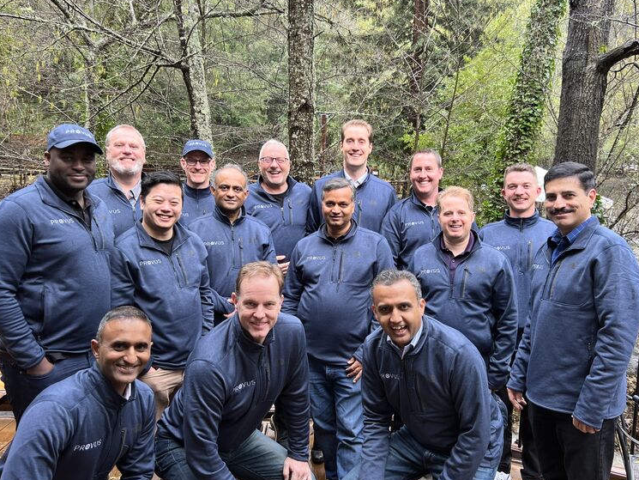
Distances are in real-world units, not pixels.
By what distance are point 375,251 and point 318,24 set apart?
8418 mm

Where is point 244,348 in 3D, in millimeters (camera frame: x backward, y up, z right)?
(-2648, -554, -383)

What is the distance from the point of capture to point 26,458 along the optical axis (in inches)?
78.4

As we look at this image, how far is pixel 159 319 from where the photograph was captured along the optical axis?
303cm

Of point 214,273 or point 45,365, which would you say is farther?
point 214,273

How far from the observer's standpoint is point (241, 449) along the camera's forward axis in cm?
285

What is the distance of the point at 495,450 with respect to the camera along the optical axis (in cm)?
272

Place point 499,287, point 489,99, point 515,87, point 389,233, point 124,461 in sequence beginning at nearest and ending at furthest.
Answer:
1. point 124,461
2. point 499,287
3. point 389,233
4. point 515,87
5. point 489,99

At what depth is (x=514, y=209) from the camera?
3.70m

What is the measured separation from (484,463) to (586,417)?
1.85 feet

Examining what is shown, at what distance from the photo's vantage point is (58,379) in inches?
106

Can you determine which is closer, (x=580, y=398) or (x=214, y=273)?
(x=580, y=398)

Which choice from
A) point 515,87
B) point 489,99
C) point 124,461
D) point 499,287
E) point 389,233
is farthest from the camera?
point 489,99

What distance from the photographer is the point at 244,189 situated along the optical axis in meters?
3.70

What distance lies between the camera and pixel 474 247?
10.4ft

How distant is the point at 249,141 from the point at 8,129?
482cm

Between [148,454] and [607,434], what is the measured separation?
7.47 ft

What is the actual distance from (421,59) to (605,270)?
713 cm

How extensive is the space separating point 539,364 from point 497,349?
1.33 feet

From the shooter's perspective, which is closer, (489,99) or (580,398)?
(580,398)

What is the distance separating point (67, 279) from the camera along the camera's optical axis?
2677mm

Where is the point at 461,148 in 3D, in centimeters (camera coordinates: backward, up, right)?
(-1319, 237, 368)

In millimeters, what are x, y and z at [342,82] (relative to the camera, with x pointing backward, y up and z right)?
(-13381, 4107, 607)
